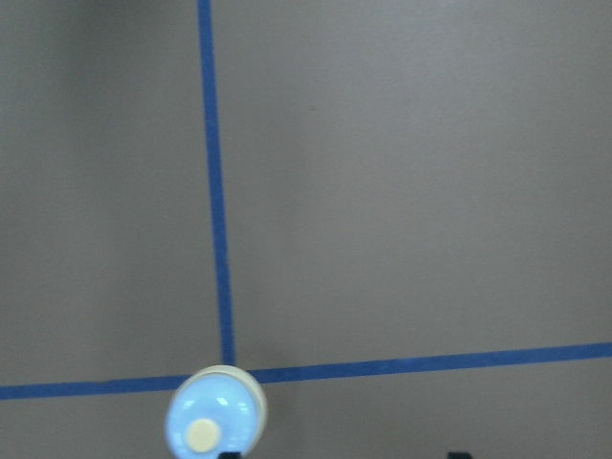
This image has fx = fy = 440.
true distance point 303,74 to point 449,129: 11 centimetres
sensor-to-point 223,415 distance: 27 centimetres
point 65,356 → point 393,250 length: 25 centimetres
